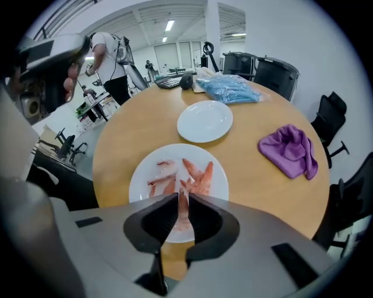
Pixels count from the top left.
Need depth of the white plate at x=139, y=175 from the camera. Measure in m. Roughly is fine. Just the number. 0.14
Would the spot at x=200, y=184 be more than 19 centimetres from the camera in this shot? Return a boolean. false
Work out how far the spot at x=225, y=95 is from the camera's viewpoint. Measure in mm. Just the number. 243
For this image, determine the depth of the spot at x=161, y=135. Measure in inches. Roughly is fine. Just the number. 8
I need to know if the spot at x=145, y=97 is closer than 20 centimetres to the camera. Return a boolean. false
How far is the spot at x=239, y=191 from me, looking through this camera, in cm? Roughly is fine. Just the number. 11
